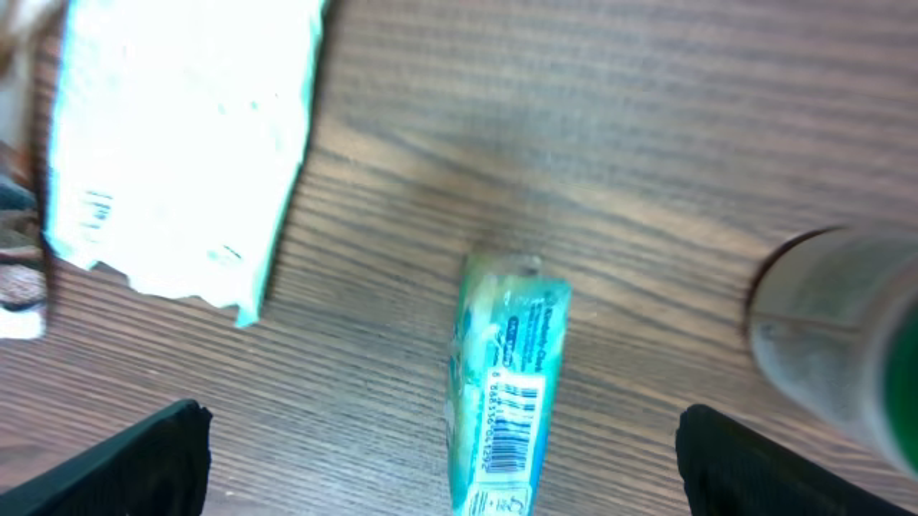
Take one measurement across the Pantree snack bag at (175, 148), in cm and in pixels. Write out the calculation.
Actual span ≈ 8.0 cm
Edge pixels: (52, 131), (299, 165)
Span in the image = √((299 - 52)² + (165 - 131)²) = 249 px
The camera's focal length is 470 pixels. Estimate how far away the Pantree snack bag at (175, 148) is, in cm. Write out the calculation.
Depth = focal length · actual span / span in the image = 470 · 8.0 / 249 = 15.1 cm
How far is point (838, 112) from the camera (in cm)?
16.3
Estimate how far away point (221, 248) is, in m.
0.161
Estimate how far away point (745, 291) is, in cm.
17.2
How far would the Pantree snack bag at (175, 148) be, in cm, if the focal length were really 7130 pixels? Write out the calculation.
Depth = focal length · actual span / span in the image = 7130 · 8.0 / 249 = 229.1 cm
